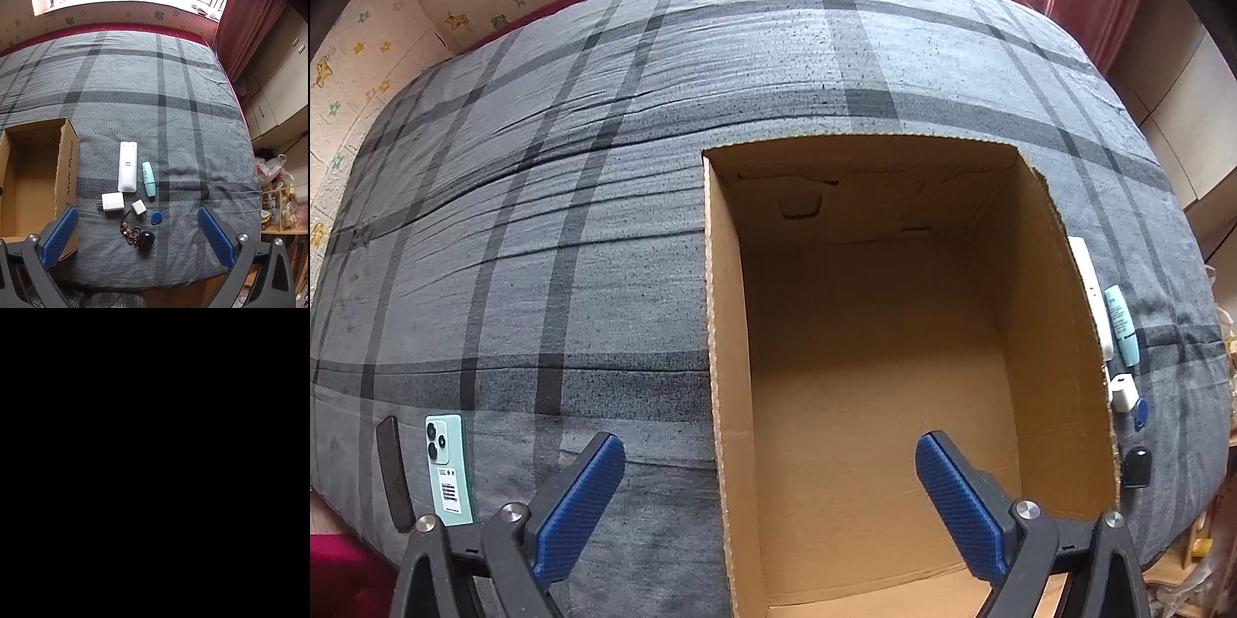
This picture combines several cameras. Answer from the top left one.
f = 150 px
Question: The white plug adapter near (x=112, y=201): how wide?
a: 9.1 centimetres
b: 5.0 centimetres
c: 16.7 centimetres
Answer: b

Question: Work out how far the white remote near (x=127, y=166) is from the camera's viewpoint.
a: 11.4 centimetres
b: 20.4 centimetres
c: 36.4 centimetres
d: 65.1 centimetres
Answer: c

